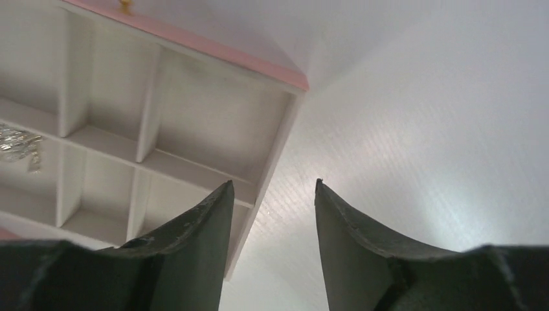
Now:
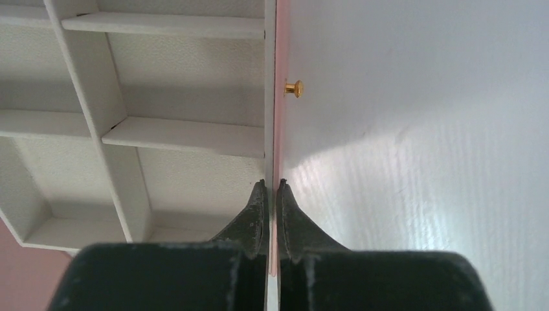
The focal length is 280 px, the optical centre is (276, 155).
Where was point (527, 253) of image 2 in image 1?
[467, 112]
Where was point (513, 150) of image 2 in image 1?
[408, 22]
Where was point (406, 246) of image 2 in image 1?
[372, 143]
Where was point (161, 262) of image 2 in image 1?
on the gripper
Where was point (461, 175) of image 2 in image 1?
[382, 57]
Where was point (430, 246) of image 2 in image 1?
[390, 136]
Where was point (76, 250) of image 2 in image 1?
[93, 230]
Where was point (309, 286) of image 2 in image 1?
on the gripper
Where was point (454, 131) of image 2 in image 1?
[359, 22]
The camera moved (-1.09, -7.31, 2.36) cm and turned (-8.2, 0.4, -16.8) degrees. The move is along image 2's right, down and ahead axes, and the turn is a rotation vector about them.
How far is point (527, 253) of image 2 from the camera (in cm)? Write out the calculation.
Match in image 1: (467, 112)
Lens distortion: small
Without the rotation = (467, 112) rotated by (8.2, -0.4, 16.8) degrees = (478, 129)
Parallax in y = 129 - 253 = -124 px
Pixels from centre = 129 - 155 = -26 px
Depth = (focal length * move down - pixels from centre * move ahead) / parallax = (280 * (-7.31) - (-26) * 2.36) / (-124) = (-2046.8 - (-61.36)) / (-124) = -1985.44 / (-124) = 16.0 cm
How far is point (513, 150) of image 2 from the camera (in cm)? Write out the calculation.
Match in image 1: (408, 22)
Lens distortion: small
Without the rotation = (408, 22) rotated by (8.2, -0.4, 16.8) degrees = (456, 19)
Parallax in y = 19 - 150 = -131 px
Pixels from centre = 19 - 155 = -136 px
Depth = (focal length * move down - pixels from centre * move ahead) / parallax = (280 * (-7.31) - (-136) * 2.36) / (-131) = (-2046.8 - (-320.96)) / (-131) = -1725.84 / (-131) = 13.2 cm
